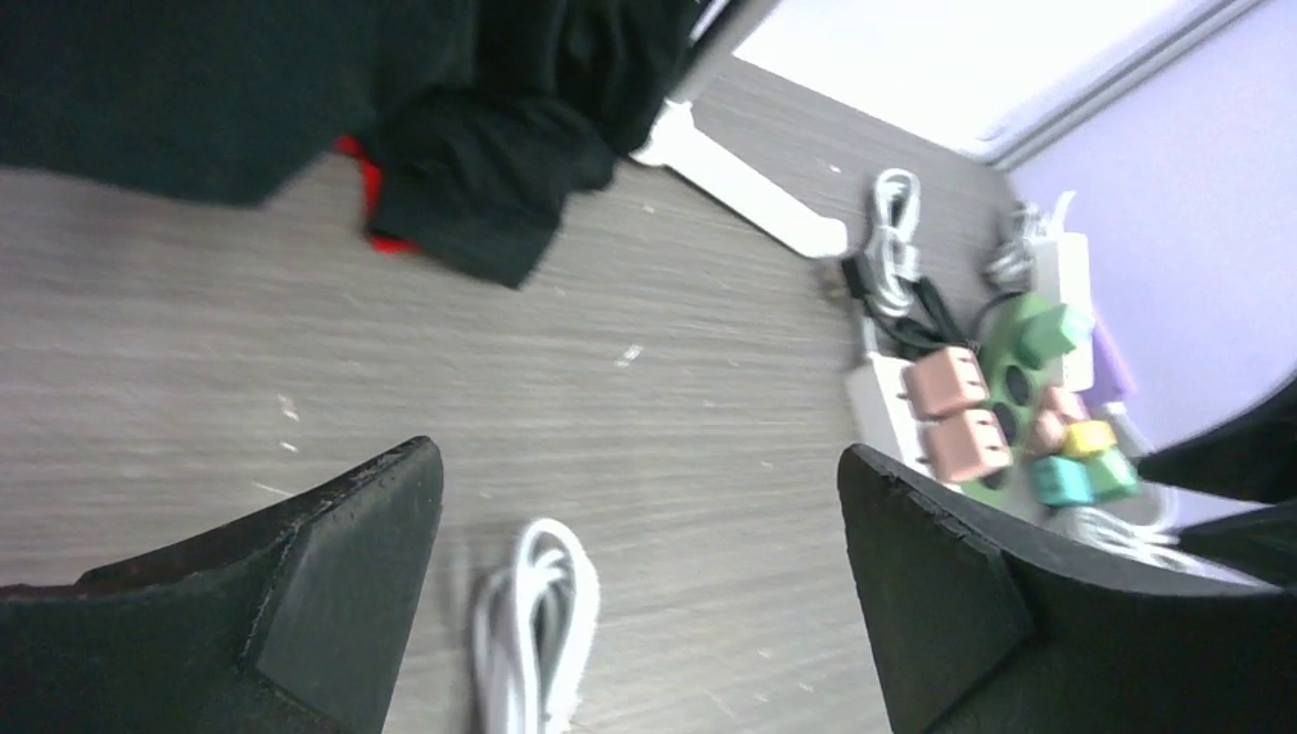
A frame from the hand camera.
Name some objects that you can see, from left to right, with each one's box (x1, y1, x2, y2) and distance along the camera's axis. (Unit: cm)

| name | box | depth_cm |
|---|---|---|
| black cloth | [0, 0, 699, 287] | 35.0 |
| red cloth | [335, 138, 418, 254] | 34.3 |
| white coiled cable | [473, 518, 600, 734] | 29.7 |
| black cable | [844, 268, 1022, 361] | 55.7 |
| white power strip | [846, 355, 931, 477] | 47.3 |
| white coiled cable | [863, 168, 921, 318] | 56.2 |
| pink cube block | [904, 347, 990, 419] | 45.5 |
| pink cube block | [924, 410, 1013, 483] | 43.9 |
| white coiled cable | [983, 191, 1075, 292] | 69.3 |
| teal block | [1016, 304, 1095, 369] | 55.3 |
| pink cube block | [1026, 410, 1066, 456] | 55.9 |
| teal block | [1029, 456, 1095, 508] | 57.9 |
| white power strip | [1032, 232, 1094, 391] | 64.6 |
| pink cube block | [1039, 385, 1091, 424] | 63.1 |
| yellow block | [1061, 421, 1117, 460] | 58.5 |

